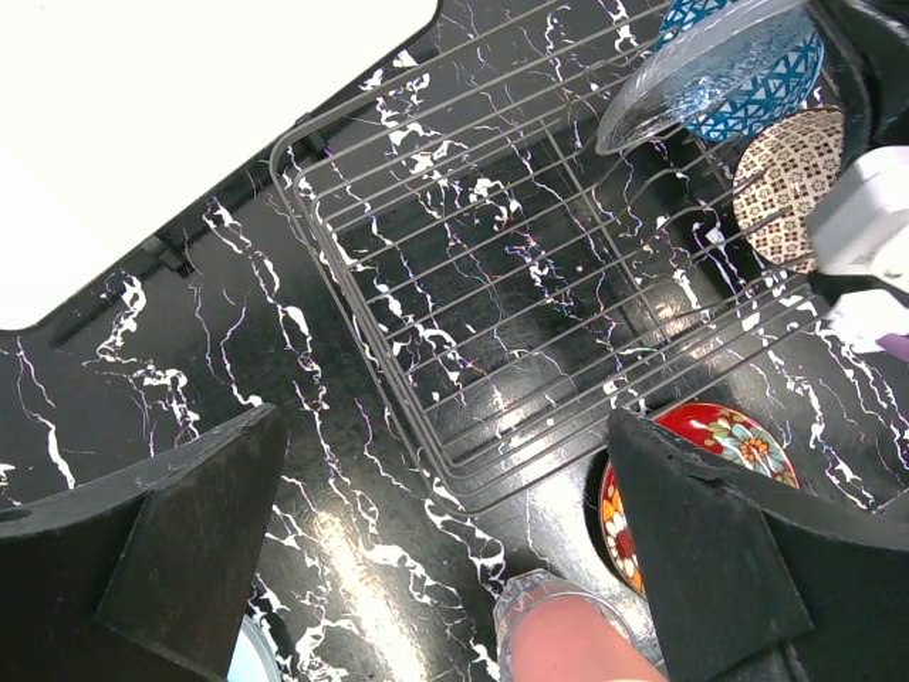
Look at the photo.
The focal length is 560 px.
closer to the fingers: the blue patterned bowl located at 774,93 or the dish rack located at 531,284 the dish rack
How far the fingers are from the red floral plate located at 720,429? 34.9 cm
